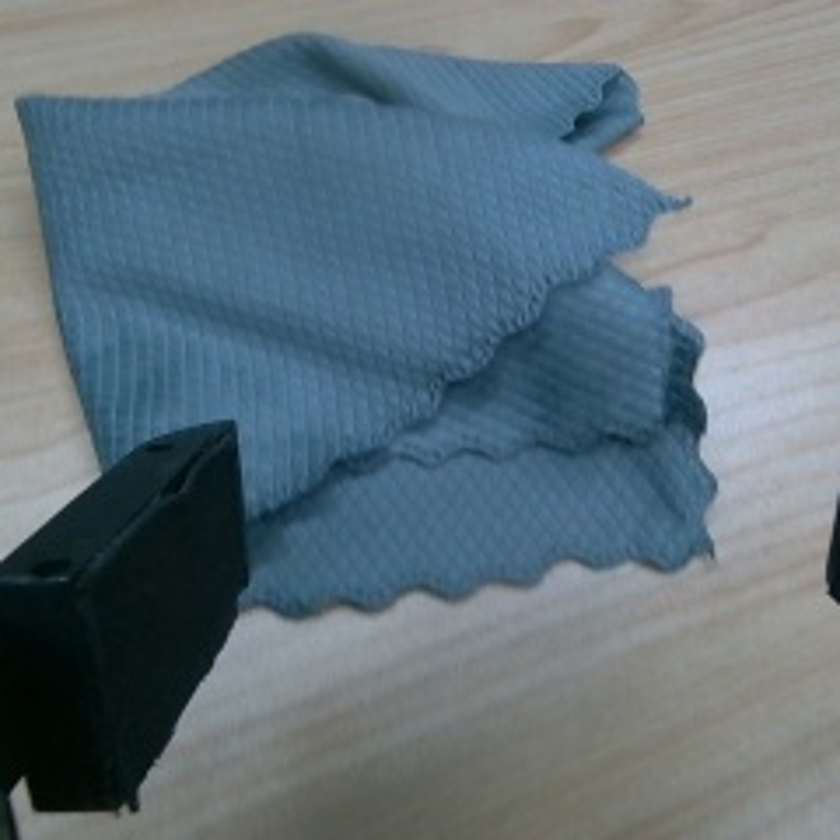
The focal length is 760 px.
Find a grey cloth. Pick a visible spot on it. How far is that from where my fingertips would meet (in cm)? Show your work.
Where the fingertips would meet: pixel (534, 464), depth ≈ 11.2 cm
Grey cloth: pixel (344, 218), depth ≈ 15.6 cm
Ahead = object depth − fingertip depth = 15.6 − 11.2 = 4.4 cm
Right of the fingertips ≈ -3.5 cm
Down from the fingertips ≈ -4.8 cm
Total distance = √(ahead² + right² + down²) = √(4.4² + (-3.5)² + (-4.8)²) = 7.4 cm
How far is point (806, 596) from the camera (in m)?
0.138
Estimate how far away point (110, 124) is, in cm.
15.8
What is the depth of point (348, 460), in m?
0.146
